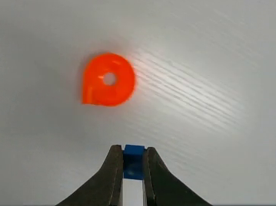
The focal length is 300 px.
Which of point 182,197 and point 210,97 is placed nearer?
point 182,197

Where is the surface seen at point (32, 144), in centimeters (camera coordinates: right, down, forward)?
(-10.2, 4.0, 29.0)

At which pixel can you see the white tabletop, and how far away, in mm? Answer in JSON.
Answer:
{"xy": [272, 34], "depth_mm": 293}

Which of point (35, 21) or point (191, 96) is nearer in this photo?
point (35, 21)

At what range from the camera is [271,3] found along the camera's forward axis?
28.9 cm

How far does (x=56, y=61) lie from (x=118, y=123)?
0.082 m

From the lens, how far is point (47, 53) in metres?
0.279

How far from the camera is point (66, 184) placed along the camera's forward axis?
299 millimetres

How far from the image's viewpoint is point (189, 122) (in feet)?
0.983

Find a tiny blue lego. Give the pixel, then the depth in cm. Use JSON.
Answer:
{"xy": [134, 150], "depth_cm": 14.0}

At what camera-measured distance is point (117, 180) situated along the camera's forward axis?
0.099 metres

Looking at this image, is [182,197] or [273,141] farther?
[273,141]

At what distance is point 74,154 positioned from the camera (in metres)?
0.295

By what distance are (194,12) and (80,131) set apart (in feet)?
0.515

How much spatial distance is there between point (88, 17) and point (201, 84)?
0.124 m

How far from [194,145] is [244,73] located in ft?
0.283

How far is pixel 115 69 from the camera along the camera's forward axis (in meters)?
0.274

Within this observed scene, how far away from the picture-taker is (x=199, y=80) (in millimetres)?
294

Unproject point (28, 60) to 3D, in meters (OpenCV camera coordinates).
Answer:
(-0.101, -0.039, 0.279)
